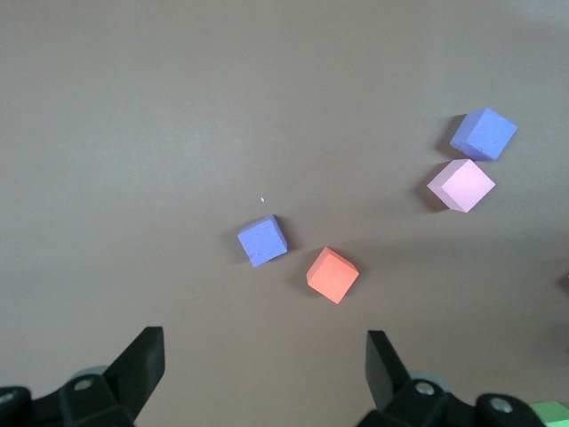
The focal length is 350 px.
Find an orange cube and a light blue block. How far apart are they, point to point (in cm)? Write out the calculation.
Orange cube: pixel (331, 275), depth ~ 56.3 cm
Light blue block: pixel (484, 132), depth ~ 53.0 cm
Offset in the image plane ~ 32.6 cm
Depth offset = 56.3 - 53.0 = 3.3 cm
Distance = sqrt(offset in the image plane**2 + depth offset**2) = sqrt(32.6**2 + 3.3**2) = 32.8 cm
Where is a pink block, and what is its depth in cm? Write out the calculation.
Pixel: (460, 184)
Edge pixels: (443, 202), (478, 167)
Size in pixels = sqrt((478 - 443)**2 + (202 - 167)**2) = 49 px
True size ~ 7.5 cm
Depth = focal length * true size / size in pixels = 350 * 7.5 / 49 = 53.6 cm
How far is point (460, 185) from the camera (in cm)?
53.8
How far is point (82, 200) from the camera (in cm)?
61.4
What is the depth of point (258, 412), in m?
0.65
